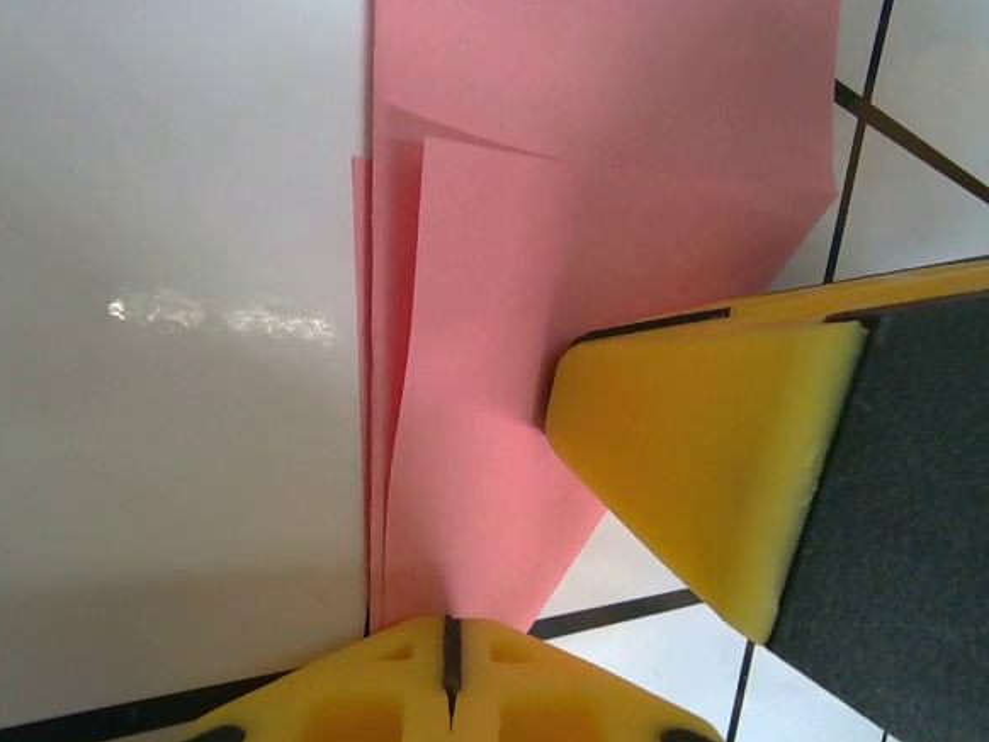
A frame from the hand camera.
The three-part move needed to put the fingertips on the partly pink sheet at (692, 94) is 3.8 cm to the right, 7.0 cm up and 4.7 cm forward.
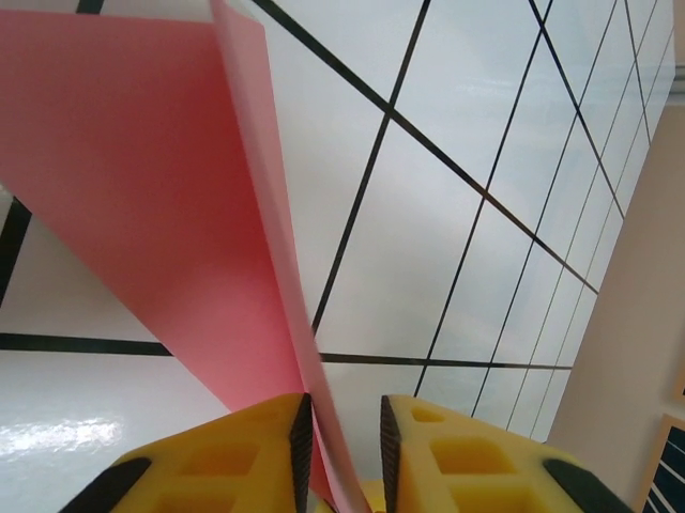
The three-part move needed to put the fingertips on the partly pink sheet at (122, 141) is 5.2 cm to the left, 5.4 cm up and 3.0 cm forward.
